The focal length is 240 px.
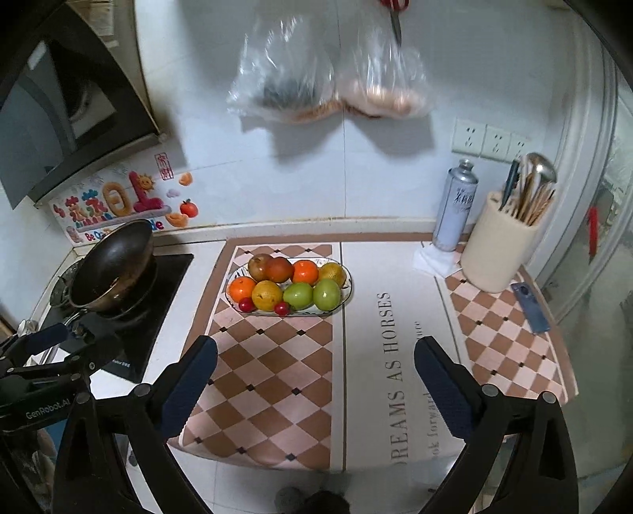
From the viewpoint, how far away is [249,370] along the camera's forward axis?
418 millimetres

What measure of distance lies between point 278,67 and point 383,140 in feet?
0.956

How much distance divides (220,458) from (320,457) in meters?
0.173

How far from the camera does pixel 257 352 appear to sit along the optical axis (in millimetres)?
446

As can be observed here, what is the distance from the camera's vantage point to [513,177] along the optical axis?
1.215 feet

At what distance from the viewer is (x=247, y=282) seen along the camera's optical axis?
0.500 meters

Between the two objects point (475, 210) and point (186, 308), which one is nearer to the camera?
point (186, 308)

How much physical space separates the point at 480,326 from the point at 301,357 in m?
0.388

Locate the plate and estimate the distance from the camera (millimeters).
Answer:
(347,283), 520 millimeters

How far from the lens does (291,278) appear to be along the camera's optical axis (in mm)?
518

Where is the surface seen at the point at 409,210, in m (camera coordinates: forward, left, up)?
(0.622, -0.260, 0.160)

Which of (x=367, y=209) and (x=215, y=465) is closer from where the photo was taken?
(x=215, y=465)

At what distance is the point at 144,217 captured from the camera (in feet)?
2.135

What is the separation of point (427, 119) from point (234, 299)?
1.928 ft

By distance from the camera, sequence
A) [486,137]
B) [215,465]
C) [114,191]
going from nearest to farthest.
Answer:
[215,465], [486,137], [114,191]

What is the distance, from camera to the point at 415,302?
0.498m

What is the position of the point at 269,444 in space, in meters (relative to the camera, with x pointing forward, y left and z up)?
(0.320, 0.074, -0.288)

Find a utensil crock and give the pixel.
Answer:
(500, 245)

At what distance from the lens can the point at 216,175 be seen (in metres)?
0.562
